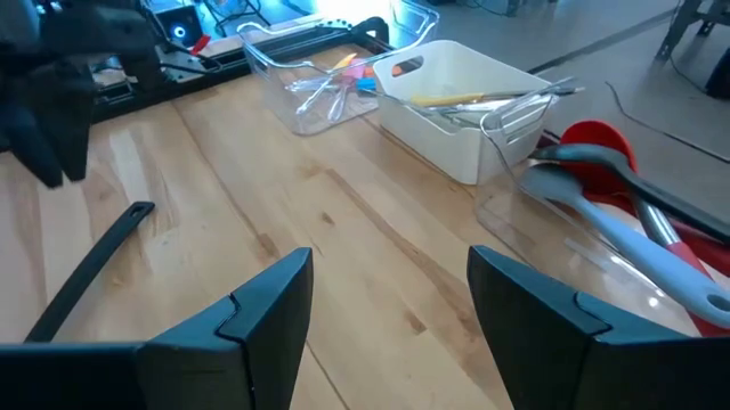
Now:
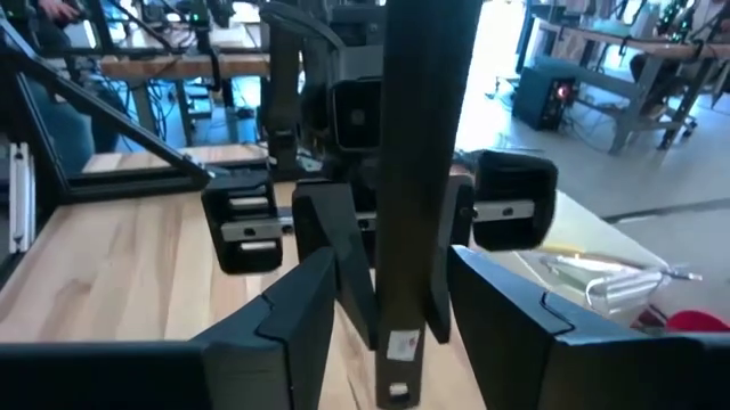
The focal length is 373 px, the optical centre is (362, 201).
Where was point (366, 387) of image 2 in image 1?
hidden
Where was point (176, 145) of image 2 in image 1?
hidden
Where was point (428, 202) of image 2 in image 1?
moved
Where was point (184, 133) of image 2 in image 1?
hidden
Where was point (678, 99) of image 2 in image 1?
out of view
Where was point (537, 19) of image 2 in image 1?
out of view
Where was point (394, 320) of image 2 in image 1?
moved
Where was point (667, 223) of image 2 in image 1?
[564, 72]
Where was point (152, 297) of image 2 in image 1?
[19, 266]
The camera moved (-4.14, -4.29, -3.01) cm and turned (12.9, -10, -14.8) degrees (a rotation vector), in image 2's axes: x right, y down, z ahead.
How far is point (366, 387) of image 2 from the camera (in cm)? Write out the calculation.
In image 1: hidden, so can't triangulate
Depth ≈ 35.5 cm
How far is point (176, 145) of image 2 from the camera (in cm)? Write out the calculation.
In image 1: hidden, so can't triangulate
Depth ≈ 241.0 cm
